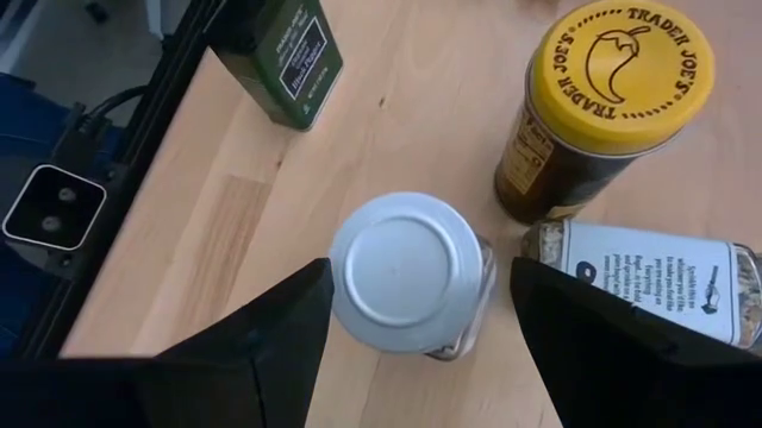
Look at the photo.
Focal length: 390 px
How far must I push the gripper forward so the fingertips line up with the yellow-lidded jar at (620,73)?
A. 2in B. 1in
B
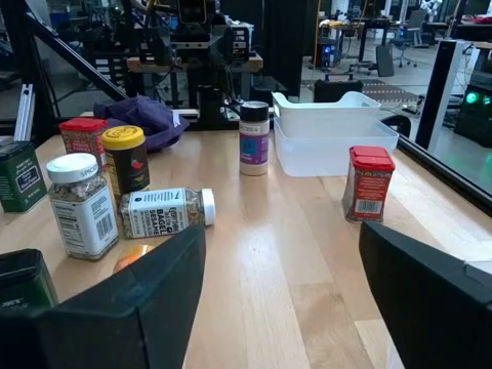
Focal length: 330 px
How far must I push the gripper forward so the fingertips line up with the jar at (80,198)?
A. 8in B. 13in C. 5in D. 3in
A
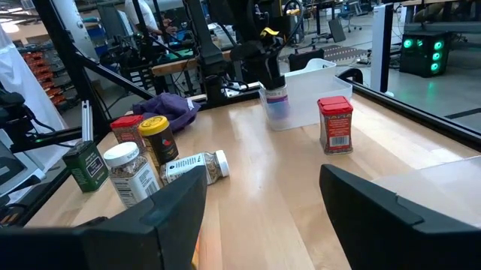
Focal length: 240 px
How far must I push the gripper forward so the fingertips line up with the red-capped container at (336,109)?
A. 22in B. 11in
B
